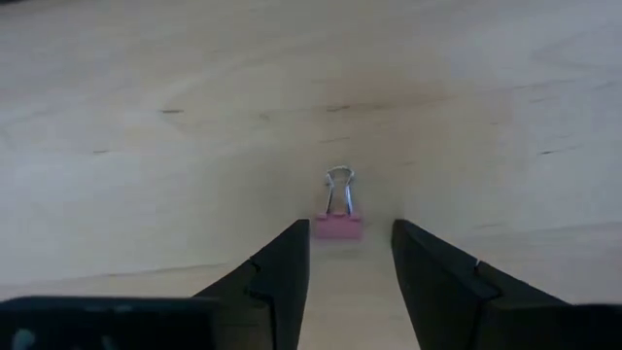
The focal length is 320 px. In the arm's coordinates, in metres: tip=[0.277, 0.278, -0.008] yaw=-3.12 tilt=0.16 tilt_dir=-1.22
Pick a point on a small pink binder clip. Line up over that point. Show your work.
Small pink binder clip: at (338, 223)
Spot straight below the gripper: (342, 232)
Offset right in the picture ~ -0.002 m
Offset up in the picture ~ 0.005 m
Picture right, in the arm's axes = (cos(yaw), sin(yaw)) = (cos(-3.12), sin(-3.12)) = (-1.000, -0.022)
Picture up, in the arm's axes = (-sin(yaw), cos(yaw)) = (0.022, -1.000)
Move = offset right * picture right + offset up * picture up = -0.002 * (-1.000, -0.022) + 0.005 * (0.022, -1.000) = (0.002, -0.005) m
New position = tip + move = (0.277, 0.278) + (0.002, -0.005) = (0.279, 0.273) m
Length of the move = sqrt(0.002**2 + (-0.005)**2) = 0.005 m
Lined up before the move (within 0.02 m)? 0.005 < 0.02, so yes
